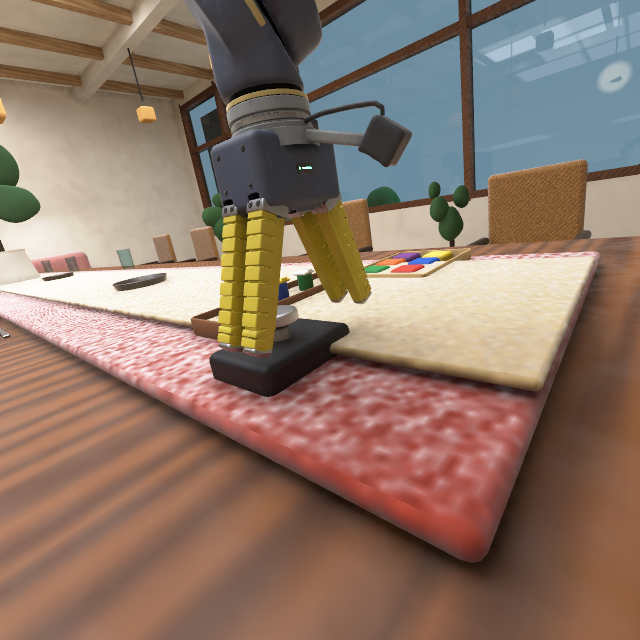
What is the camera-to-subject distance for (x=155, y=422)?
324mm

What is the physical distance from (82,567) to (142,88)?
304.78 inches

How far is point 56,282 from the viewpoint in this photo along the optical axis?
1.676 metres

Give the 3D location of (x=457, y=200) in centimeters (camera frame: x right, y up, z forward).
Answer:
(122.2, 106.2, 306.5)

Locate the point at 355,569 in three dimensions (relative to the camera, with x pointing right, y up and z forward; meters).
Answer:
(0.017, -0.118, 0.163)

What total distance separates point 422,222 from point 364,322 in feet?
14.342

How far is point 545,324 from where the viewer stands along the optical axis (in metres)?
0.299

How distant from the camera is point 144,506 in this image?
0.224m

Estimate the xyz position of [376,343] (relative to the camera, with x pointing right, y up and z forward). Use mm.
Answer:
(52, -22, 319)

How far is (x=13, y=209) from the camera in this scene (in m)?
2.168

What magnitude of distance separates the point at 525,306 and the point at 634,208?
3.912m

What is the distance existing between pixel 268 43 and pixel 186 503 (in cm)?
30.1

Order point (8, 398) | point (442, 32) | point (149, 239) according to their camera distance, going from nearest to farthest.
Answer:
point (8, 398), point (442, 32), point (149, 239)

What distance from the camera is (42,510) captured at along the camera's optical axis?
0.236 meters

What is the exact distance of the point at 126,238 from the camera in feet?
21.199

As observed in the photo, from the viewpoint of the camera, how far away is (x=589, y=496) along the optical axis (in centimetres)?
18.0

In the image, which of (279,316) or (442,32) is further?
(442,32)

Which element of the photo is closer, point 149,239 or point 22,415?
point 22,415

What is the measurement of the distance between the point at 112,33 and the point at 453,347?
20.247 ft

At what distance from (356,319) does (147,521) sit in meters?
0.266

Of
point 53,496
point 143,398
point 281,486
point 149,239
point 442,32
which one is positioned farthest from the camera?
point 149,239

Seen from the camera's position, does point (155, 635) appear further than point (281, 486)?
No

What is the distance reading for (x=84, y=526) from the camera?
21.6cm
